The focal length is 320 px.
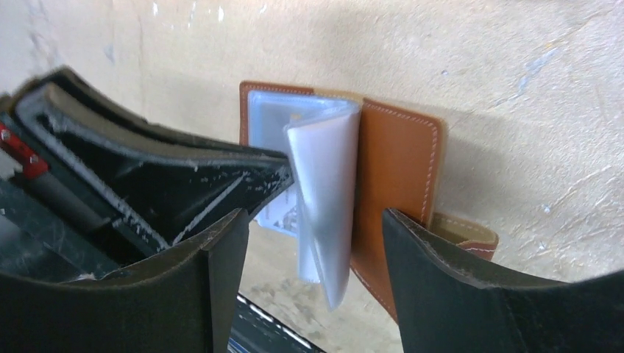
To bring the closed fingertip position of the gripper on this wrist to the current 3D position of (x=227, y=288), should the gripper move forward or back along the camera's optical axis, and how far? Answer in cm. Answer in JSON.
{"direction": "back", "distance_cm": 3.4}

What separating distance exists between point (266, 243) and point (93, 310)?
21.1 cm

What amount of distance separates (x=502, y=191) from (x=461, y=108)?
0.149ft

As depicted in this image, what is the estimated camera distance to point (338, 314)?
0.238 m

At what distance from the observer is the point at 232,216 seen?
12.8 centimetres

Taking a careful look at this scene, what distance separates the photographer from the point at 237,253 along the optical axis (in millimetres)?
128

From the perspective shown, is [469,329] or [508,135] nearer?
[469,329]

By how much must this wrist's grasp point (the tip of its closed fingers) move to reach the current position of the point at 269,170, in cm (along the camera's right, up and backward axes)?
(-2.4, 2.1, -2.3)

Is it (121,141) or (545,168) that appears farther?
(545,168)

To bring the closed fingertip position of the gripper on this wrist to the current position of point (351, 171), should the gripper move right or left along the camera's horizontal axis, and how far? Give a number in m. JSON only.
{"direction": "right", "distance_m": 0.018}

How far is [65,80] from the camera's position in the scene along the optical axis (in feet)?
0.428

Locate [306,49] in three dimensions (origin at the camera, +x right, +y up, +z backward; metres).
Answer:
(-0.007, 0.078, -0.189)

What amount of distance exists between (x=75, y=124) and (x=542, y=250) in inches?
8.07

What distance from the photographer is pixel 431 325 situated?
8.6 centimetres

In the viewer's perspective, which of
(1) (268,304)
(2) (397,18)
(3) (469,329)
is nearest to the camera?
(3) (469,329)

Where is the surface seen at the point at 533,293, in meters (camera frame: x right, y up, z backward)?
(0.031, -0.016, -0.045)

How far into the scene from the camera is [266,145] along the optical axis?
0.700 feet

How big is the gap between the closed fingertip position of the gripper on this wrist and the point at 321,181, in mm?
16

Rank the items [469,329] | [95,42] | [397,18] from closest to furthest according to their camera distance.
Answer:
[469,329]
[397,18]
[95,42]

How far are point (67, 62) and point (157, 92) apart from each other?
155 millimetres

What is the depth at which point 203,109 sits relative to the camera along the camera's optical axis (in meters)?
0.250

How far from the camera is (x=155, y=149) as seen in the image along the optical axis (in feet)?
0.440

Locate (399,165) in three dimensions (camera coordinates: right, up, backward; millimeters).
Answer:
(37, 8, -143)

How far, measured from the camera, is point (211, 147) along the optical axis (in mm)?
165

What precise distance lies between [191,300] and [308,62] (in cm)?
15.0

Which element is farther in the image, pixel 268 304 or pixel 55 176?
pixel 268 304

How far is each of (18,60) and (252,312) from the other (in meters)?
0.434
